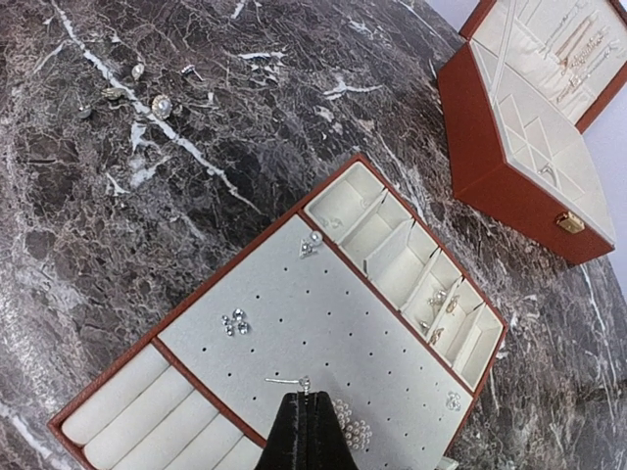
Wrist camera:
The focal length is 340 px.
* **far object point x=204, y=443 vs point x=69, y=263:** Point x=69, y=263
* **larger camera distance point x=423, y=300 or point x=166, y=452:** Point x=423, y=300
* **measured depth of point x=363, y=130:** 242 mm
* **depth of point x=572, y=139:** 341 mm
